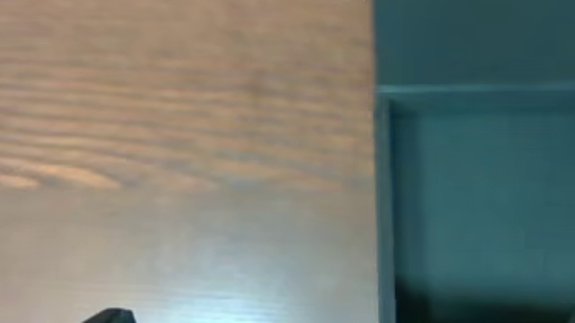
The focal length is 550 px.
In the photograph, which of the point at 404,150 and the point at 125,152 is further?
the point at 125,152

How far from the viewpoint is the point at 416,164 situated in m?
0.375

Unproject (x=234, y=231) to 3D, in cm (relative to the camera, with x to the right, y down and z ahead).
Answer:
(-3.6, 4.9, 39.5)

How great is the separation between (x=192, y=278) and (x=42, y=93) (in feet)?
0.573

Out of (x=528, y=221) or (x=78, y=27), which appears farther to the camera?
(x=78, y=27)

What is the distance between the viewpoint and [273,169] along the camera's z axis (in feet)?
1.287

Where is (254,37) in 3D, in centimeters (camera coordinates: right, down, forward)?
(-2.3, -8.9, 39.7)

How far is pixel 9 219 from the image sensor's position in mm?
419

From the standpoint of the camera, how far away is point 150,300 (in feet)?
1.321

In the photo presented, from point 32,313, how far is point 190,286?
11.7cm

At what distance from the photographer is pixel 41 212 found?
0.416m

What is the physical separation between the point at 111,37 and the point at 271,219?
0.582 ft

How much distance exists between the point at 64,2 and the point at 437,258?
1.079ft

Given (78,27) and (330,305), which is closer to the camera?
(330,305)

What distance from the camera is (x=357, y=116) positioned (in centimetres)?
38.5

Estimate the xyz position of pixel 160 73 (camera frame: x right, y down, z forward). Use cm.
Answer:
(-9.1, -6.4, 40.6)

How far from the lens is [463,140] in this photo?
37.1cm

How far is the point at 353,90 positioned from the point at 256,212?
0.111 m

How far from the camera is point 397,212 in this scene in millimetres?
376

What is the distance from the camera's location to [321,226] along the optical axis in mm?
386

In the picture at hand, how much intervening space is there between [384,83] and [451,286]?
0.519ft
